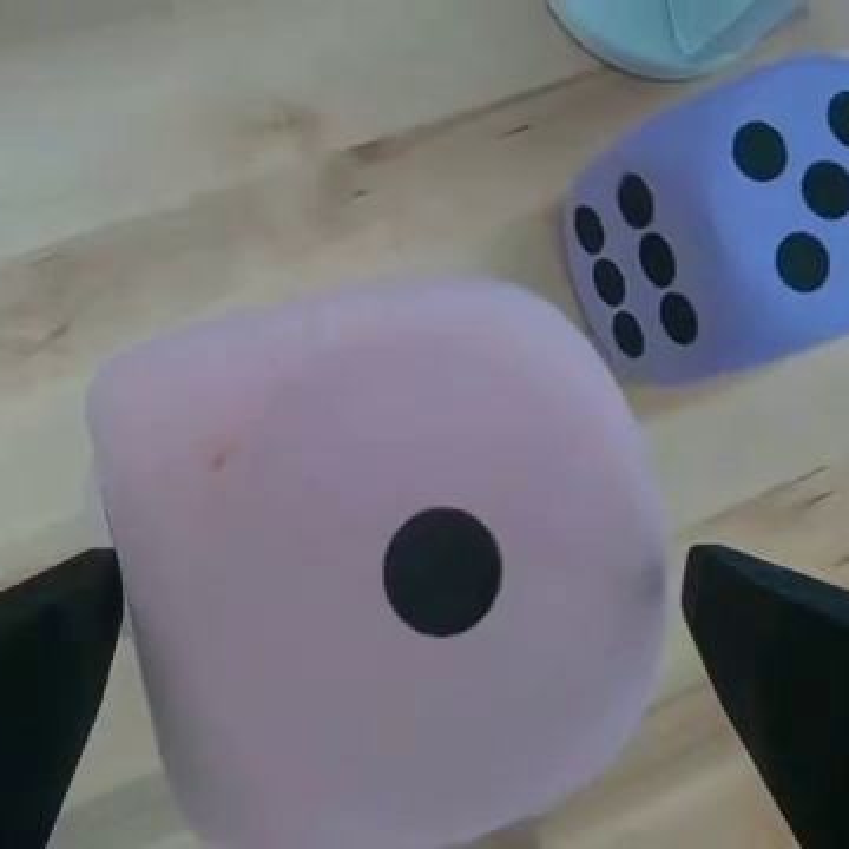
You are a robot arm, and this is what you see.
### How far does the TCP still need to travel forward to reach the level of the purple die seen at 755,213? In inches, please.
4.7 inches

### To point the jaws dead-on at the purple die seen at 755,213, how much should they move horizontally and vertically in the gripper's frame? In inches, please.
right 4.0 inches, then up 1.6 inches

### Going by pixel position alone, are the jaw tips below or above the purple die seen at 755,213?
below

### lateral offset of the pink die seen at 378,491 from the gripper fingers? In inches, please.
left 0.2 inches

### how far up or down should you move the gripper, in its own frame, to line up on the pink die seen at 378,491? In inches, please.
up 0.4 inches

